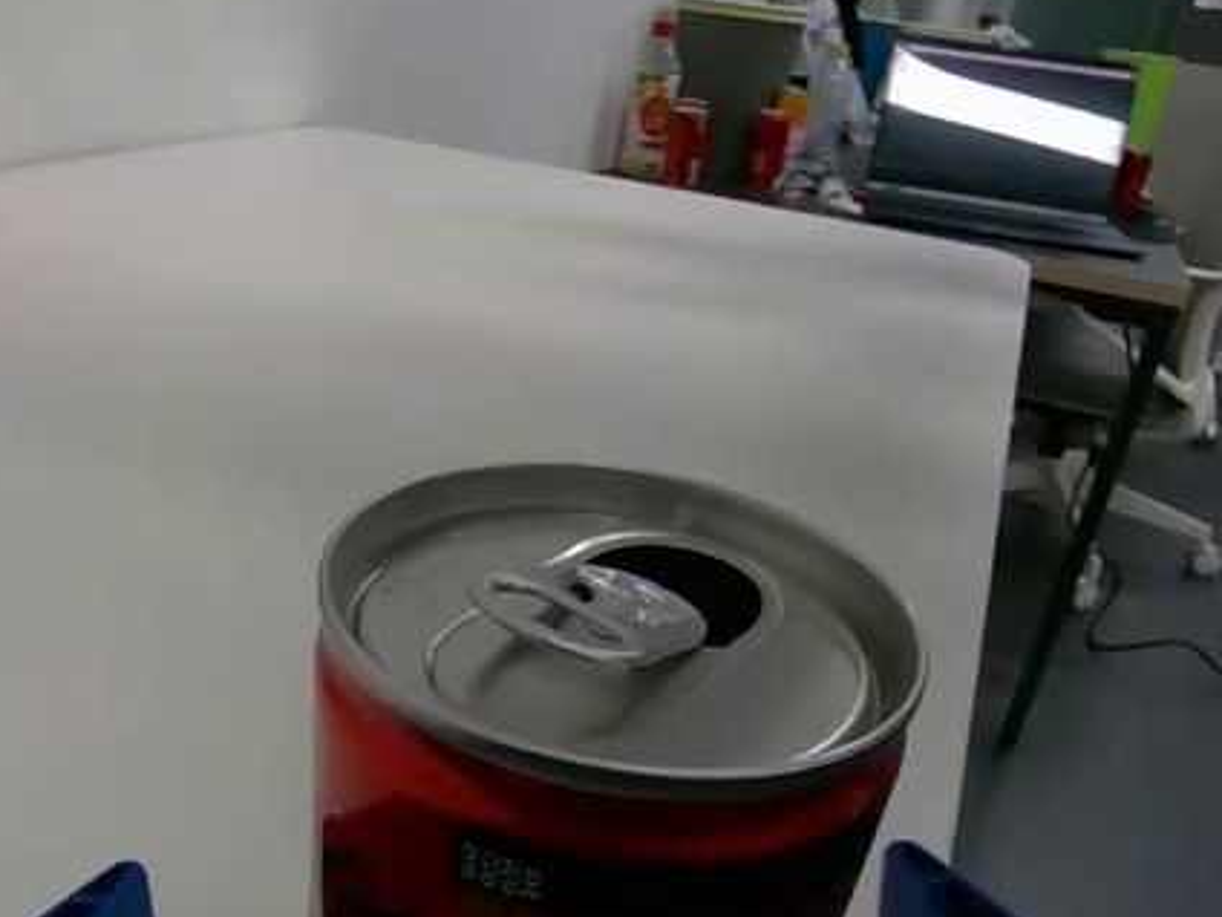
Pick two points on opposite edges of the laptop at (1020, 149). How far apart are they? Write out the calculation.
Real size ≈ 35.3 cm
Edges: (876, 132), (1120, 161)
Size in pixels = sqrt((1120 - 876)^2 + (161 - 132)^2) = 246 px
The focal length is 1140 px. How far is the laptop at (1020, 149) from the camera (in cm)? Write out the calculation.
Depth = focal length * real size / size in pixels = 1140 * 35.3 / 246 = 163.6 cm
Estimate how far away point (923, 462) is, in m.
0.421
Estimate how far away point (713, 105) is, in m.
1.629
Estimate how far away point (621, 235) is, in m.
0.706
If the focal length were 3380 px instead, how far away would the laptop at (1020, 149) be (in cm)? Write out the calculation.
Depth = focal length * real size / size in pixels = 3380 * 35.3 / 246 = 485.0 cm
